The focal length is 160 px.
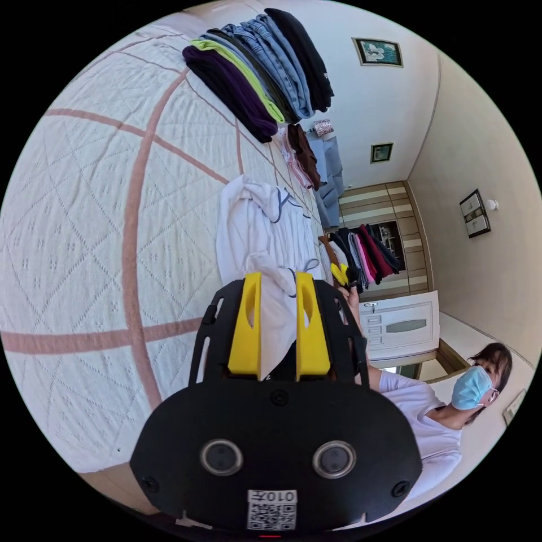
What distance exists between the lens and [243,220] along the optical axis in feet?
0.828

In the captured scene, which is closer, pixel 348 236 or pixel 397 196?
pixel 348 236

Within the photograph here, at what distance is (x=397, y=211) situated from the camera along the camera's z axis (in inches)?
125.77

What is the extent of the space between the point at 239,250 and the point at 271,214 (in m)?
0.126

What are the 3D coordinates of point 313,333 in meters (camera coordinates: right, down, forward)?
(0.020, 0.029, 0.075)

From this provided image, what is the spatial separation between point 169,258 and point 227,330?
0.340ft

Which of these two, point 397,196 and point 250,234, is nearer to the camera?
point 250,234

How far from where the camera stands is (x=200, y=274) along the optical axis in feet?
0.536

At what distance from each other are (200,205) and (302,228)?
1.494 ft

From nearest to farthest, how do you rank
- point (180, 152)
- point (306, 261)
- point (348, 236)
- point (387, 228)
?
point (180, 152), point (306, 261), point (348, 236), point (387, 228)

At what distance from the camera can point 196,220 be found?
166 mm

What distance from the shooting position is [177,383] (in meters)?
0.115

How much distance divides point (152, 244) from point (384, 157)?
410.7 cm

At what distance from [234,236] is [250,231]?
53 millimetres

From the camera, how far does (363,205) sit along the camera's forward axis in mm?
3602

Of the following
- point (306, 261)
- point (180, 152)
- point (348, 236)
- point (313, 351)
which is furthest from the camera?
point (348, 236)

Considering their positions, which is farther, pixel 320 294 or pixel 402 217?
pixel 402 217

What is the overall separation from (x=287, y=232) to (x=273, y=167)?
0.234m

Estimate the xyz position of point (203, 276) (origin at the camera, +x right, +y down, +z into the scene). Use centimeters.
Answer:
(-7.9, 0.0, 16.7)

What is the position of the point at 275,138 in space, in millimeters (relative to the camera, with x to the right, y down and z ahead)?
(10, -631, 562)

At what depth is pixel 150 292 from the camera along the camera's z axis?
11.0 centimetres

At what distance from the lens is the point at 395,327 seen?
1984mm

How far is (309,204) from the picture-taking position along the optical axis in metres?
0.881
